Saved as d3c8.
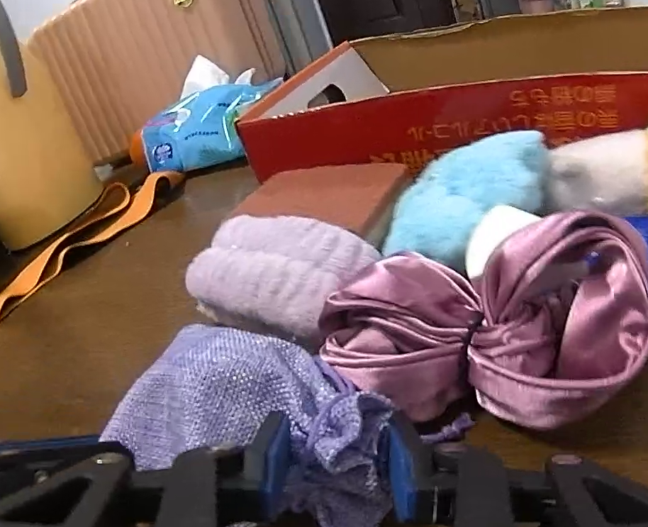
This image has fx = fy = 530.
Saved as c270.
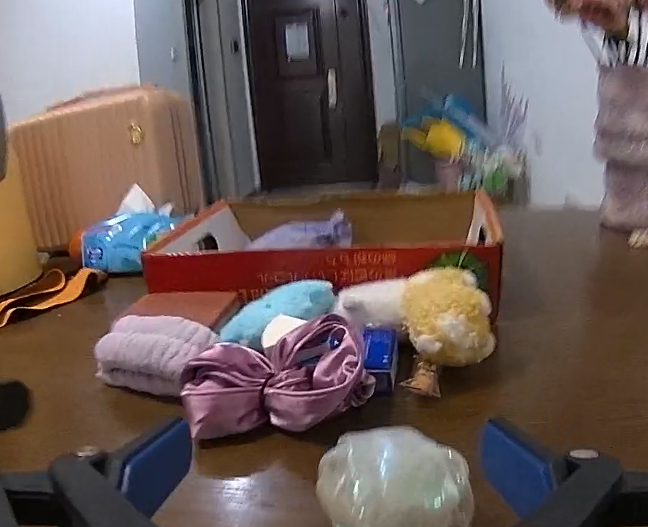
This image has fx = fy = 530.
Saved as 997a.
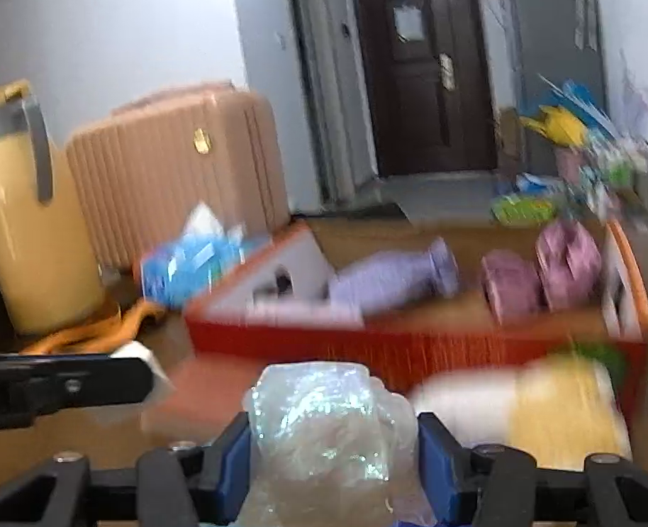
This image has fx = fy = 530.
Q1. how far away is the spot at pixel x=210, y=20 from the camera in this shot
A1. Around 271.7 centimetres

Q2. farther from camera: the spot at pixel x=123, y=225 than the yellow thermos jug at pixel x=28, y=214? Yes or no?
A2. Yes

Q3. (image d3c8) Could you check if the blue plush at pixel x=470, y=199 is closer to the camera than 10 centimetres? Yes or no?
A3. No

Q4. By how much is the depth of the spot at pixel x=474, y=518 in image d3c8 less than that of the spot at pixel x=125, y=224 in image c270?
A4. 57.9 centimetres

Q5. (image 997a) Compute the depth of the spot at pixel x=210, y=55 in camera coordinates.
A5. Around 279.4 centimetres

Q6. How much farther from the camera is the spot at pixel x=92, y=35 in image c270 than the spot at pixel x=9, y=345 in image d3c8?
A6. 233.5 centimetres

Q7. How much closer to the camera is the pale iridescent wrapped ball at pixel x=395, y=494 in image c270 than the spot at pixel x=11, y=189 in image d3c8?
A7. 30.3 centimetres

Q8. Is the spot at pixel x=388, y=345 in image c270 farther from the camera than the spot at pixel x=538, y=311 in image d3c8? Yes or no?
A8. Yes

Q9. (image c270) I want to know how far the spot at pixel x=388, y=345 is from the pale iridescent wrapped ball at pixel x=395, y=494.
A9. Around 16.9 centimetres

